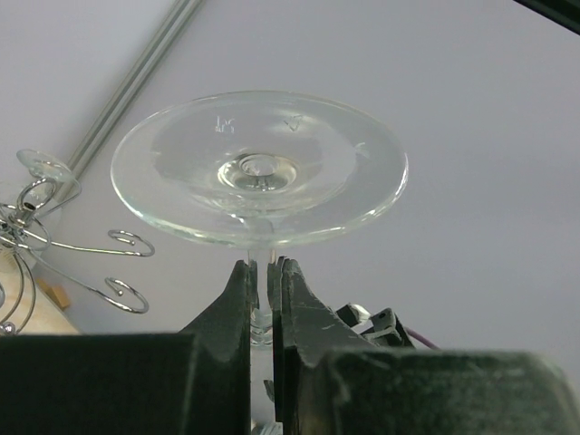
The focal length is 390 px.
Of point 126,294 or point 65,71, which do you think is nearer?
point 65,71

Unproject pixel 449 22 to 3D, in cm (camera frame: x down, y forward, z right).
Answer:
(-33.1, 67.1, 26.8)

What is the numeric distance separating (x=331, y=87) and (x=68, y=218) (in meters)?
0.614

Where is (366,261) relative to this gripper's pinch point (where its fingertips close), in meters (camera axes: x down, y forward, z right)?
(0.057, 0.541, 0.140)

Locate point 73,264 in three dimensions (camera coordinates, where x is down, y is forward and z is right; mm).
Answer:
(101, 820, -468)

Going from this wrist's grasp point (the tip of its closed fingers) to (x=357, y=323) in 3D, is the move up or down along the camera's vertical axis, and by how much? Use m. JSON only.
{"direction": "down", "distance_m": 0.087}

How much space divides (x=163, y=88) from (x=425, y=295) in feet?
2.090

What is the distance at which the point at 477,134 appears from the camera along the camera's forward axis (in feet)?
2.154

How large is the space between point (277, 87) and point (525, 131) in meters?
0.423

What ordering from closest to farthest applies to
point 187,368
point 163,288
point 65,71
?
1. point 187,368
2. point 65,71
3. point 163,288

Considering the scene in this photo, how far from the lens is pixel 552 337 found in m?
0.628

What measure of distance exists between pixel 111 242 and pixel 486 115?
746 mm

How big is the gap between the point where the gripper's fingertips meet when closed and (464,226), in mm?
588

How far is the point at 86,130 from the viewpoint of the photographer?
2.592 ft

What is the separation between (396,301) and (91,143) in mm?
676

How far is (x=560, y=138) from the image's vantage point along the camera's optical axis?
63.0cm

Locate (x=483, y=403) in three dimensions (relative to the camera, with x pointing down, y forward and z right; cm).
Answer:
(1.5, 3.1, 1.5)

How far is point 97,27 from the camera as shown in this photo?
0.663m

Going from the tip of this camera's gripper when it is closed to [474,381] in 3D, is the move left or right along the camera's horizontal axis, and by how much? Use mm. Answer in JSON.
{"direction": "right", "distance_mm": 23}

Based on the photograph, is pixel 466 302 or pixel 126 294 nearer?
pixel 466 302

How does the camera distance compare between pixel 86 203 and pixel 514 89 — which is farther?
pixel 86 203

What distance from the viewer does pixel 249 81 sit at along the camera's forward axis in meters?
0.746

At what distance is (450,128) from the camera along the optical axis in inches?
26.21

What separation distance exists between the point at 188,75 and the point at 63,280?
514 millimetres

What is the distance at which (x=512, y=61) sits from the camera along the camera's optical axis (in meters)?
0.648

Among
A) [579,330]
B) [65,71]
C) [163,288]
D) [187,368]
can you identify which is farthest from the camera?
[163,288]

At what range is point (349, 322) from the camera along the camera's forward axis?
403mm
